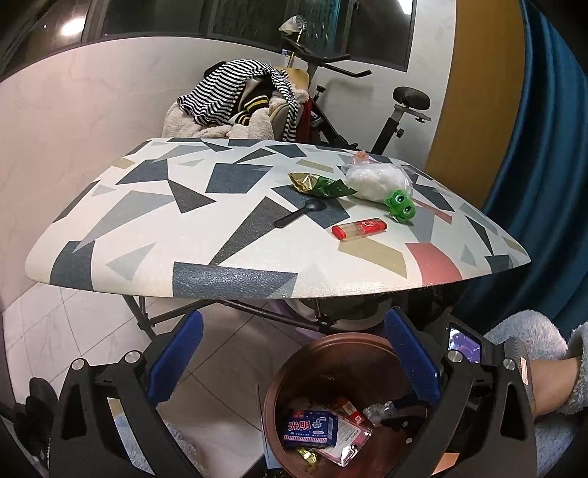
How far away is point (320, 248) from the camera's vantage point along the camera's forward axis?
24.5 centimetres

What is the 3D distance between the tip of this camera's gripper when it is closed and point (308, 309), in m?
0.40

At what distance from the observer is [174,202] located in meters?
0.28

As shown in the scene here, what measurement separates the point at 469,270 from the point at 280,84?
0.94 metres

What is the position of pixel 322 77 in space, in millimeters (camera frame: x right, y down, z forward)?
(209, -1167, 1262)

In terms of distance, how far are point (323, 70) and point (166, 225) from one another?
1.59m

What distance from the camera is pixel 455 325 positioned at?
14.9cm

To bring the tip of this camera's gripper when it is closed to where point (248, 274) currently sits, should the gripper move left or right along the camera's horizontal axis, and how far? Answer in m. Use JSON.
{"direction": "left", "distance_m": 0.040}

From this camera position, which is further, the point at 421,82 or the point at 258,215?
the point at 421,82

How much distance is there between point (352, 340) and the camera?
0.33 m

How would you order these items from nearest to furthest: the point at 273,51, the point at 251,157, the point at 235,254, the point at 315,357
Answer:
the point at 235,254 < the point at 315,357 < the point at 251,157 < the point at 273,51

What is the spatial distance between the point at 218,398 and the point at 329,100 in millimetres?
1698

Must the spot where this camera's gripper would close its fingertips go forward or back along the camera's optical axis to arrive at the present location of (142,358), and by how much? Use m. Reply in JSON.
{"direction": "back", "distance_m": 0.068}

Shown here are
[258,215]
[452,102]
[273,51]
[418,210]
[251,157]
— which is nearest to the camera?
[258,215]

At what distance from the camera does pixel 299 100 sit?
86.3 cm

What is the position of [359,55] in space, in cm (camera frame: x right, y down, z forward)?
(46.9, -131.6, 111.0)

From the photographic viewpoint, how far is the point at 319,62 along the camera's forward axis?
838mm

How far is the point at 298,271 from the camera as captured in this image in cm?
21.5

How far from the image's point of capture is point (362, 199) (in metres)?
0.37

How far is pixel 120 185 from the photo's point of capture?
1.014 feet

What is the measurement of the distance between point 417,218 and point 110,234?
0.46 meters

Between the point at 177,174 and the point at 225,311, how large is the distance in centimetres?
49.7

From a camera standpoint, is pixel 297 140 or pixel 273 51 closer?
pixel 297 140

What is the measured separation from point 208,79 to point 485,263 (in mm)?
1177

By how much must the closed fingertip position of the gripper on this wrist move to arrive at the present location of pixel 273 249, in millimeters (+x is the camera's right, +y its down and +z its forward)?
(-19, -30, 104)

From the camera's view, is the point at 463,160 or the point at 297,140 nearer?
the point at 463,160

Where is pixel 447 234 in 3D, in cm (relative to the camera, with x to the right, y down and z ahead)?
(26.7, -1.8, 32.3)
